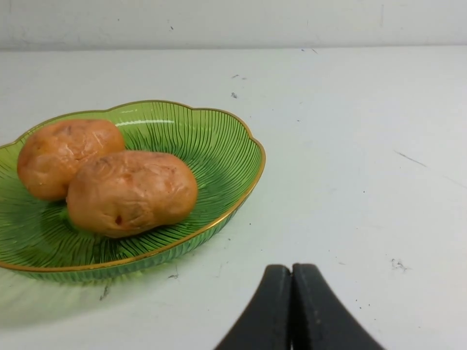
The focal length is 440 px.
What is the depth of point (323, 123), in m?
0.530
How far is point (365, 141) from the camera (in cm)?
49.1
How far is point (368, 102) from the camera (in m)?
0.573
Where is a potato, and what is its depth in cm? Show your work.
Pixel: (134, 187)
Edge pixels: (68, 208), (194, 176)
Span in the image = sqrt((194 - 68)^2 + (208 - 176)^2) = 130 px
Real span ≈ 9.4 cm
Depth = focal length * real span / span in the image = 440 * 9.4 / 130 = 31.8 cm
